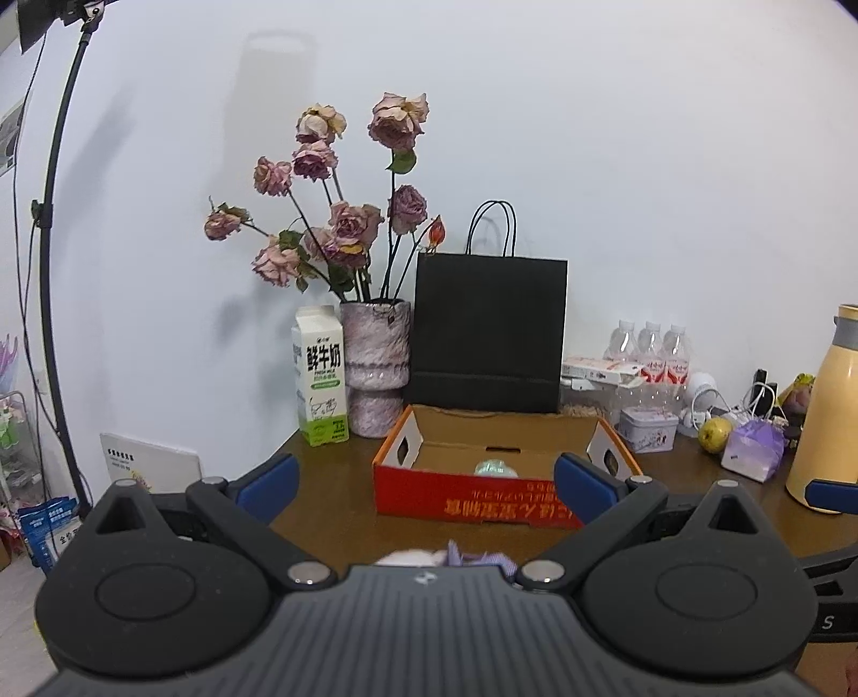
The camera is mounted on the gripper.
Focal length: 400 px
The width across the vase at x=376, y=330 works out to 11 centimetres.
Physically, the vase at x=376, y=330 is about 24 centimetres in length.
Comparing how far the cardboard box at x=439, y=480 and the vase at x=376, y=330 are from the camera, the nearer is the cardboard box.
